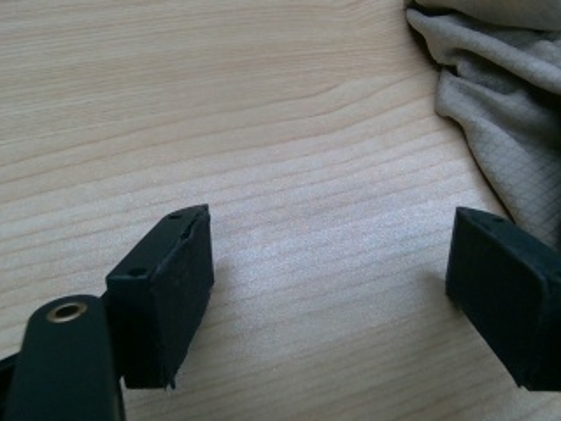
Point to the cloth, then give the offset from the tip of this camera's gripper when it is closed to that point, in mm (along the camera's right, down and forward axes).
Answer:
(554, 113), offset (79, -41, 12)

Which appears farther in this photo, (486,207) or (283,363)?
(486,207)

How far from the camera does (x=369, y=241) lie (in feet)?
0.362

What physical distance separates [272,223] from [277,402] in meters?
0.048

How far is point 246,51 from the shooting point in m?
0.154

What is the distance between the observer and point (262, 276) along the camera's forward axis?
0.348 ft

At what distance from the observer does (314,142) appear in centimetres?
12.9

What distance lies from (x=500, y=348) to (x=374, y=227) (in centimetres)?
4.9

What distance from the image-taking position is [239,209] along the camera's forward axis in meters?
0.117

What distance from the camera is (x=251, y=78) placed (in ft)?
0.479

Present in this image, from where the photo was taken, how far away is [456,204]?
0.118 m

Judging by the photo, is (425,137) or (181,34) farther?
(181,34)

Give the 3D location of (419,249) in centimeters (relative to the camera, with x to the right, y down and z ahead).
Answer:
(4.1, 1.1, 10.9)

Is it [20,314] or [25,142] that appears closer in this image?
[20,314]

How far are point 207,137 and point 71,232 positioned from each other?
5.2 centimetres

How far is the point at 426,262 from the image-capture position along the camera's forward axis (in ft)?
0.350

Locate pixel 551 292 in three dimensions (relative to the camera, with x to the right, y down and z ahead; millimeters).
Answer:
(44, 13, 60)

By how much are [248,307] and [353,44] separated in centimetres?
11.5
